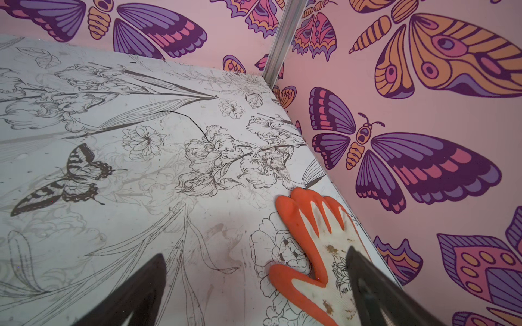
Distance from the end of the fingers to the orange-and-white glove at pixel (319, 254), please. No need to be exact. 6 inches.
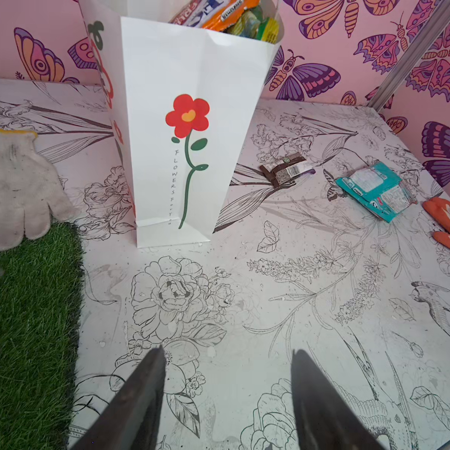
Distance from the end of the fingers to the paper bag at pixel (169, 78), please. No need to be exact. 7 inches.
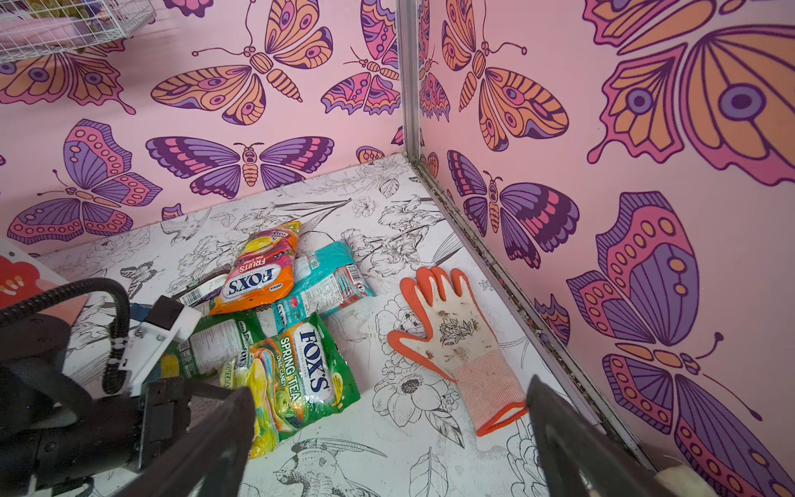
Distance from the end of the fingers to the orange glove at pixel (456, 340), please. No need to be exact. 12 inches.
